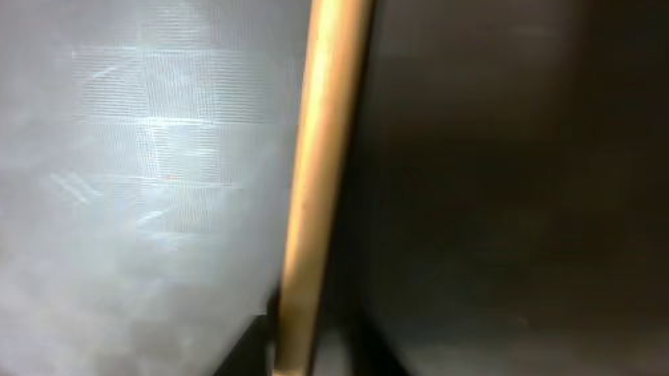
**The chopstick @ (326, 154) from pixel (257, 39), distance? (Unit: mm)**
22

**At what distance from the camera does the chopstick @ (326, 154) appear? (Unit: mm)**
73

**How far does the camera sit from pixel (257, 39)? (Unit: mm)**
70

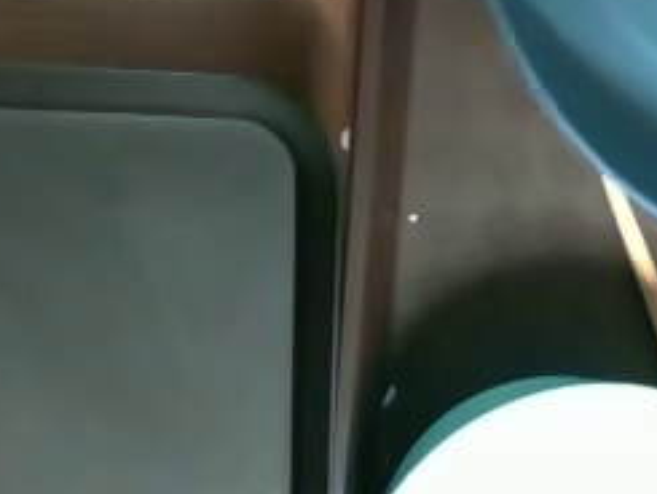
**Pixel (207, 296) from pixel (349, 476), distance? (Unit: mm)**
65

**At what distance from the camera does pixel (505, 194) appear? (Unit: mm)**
240

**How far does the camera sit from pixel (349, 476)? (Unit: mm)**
248

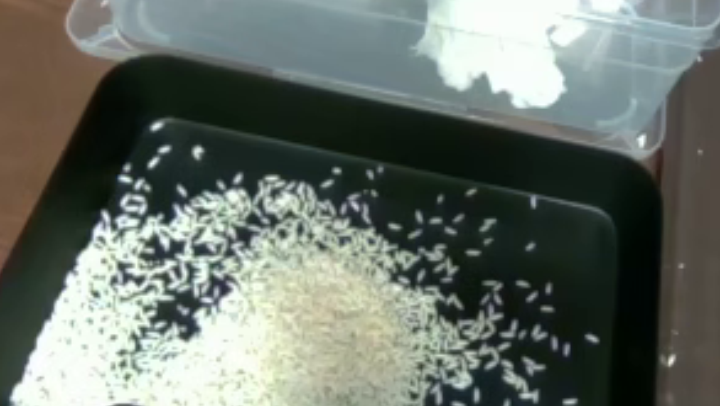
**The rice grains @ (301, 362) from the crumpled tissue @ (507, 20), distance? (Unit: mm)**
178

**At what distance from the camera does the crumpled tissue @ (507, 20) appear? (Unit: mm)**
356

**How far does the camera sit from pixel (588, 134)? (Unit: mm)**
424

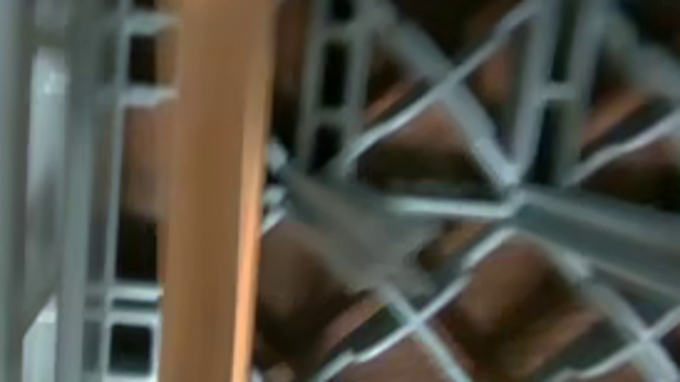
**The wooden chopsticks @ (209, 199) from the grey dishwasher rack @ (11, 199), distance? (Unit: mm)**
35

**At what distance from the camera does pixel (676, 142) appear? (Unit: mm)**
205

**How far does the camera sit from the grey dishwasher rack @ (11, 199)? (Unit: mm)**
96

